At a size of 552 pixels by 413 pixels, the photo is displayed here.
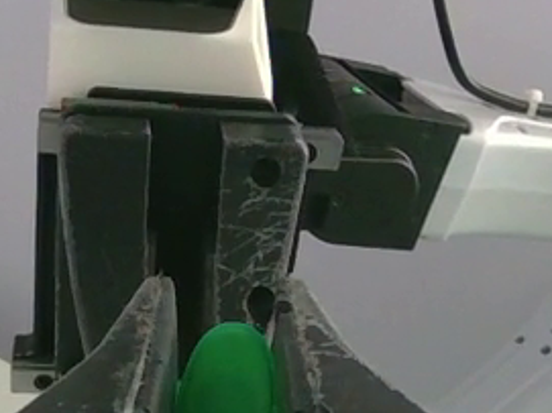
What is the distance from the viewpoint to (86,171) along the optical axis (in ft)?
0.68

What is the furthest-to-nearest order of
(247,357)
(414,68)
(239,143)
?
(414,68), (239,143), (247,357)

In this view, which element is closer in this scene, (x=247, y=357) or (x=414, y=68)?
(x=247, y=357)

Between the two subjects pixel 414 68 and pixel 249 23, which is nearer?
pixel 249 23

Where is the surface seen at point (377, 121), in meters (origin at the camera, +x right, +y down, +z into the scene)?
(0.037, -0.032, 0.327)

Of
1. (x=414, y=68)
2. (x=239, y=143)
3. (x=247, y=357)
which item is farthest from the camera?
(x=414, y=68)

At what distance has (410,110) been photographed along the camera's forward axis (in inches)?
13.77

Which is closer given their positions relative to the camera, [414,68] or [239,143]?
[239,143]

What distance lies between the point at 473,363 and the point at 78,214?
689 millimetres

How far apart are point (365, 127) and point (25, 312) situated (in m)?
0.54

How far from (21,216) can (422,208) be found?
495 mm

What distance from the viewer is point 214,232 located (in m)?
0.23

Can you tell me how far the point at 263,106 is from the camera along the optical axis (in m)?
0.23

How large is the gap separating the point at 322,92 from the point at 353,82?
43mm

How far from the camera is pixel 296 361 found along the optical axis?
0.11 m

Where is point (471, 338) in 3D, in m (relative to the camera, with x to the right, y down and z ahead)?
(0.182, 0.124, 0.831)

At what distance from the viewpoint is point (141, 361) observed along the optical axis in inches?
4.16

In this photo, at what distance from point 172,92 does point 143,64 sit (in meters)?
0.01

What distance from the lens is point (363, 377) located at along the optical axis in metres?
0.10

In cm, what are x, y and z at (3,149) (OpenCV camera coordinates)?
(-23.4, -4.9, 73.9)

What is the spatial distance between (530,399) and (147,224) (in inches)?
12.99

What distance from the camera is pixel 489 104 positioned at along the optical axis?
1.291 ft

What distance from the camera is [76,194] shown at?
8.11 inches
